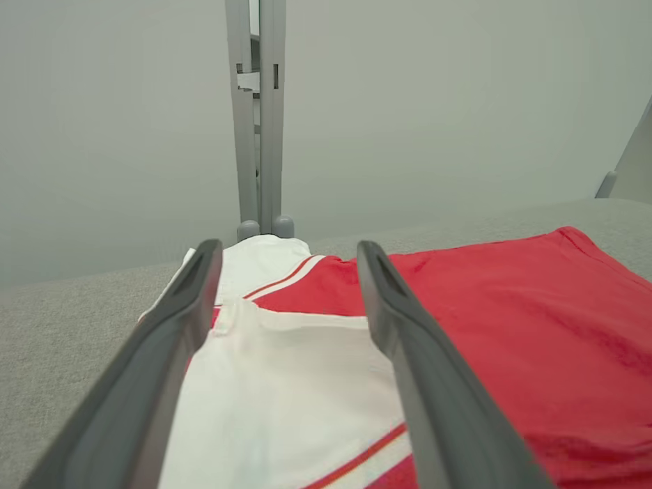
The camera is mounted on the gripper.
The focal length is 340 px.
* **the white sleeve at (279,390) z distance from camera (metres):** 0.199
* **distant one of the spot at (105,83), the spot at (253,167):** spot at (253,167)
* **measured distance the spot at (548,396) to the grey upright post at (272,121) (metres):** 0.479
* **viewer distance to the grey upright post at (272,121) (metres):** 0.532
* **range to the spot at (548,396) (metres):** 0.210
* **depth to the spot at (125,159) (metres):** 0.465
